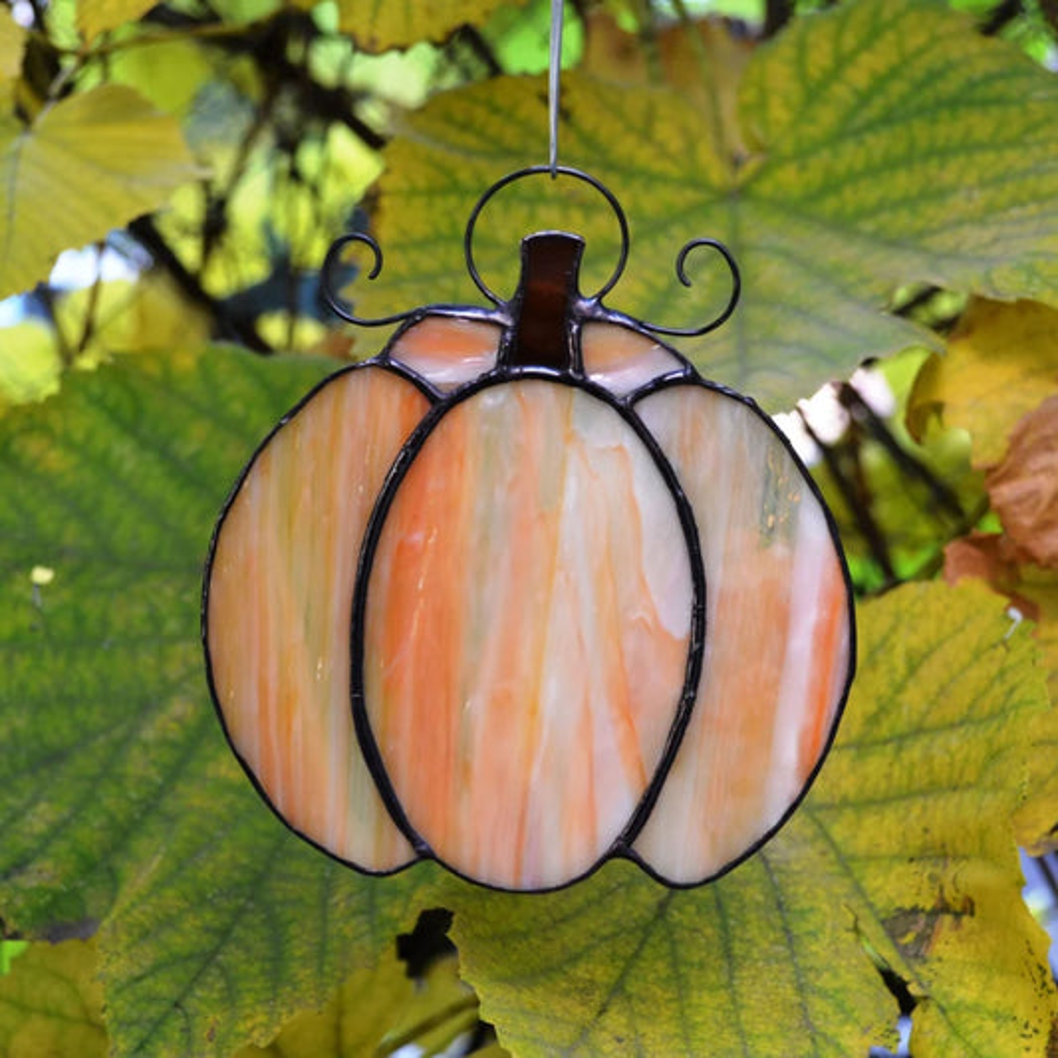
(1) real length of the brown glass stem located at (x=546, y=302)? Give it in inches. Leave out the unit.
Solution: 1.2
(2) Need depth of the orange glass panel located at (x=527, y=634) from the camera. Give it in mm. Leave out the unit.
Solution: 496
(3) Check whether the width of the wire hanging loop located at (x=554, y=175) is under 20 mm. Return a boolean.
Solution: False
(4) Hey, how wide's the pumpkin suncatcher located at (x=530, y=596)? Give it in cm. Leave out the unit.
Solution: 15.0
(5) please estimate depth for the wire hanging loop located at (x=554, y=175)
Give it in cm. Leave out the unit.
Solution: 50.7
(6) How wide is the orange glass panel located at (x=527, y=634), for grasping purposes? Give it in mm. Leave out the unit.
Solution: 75
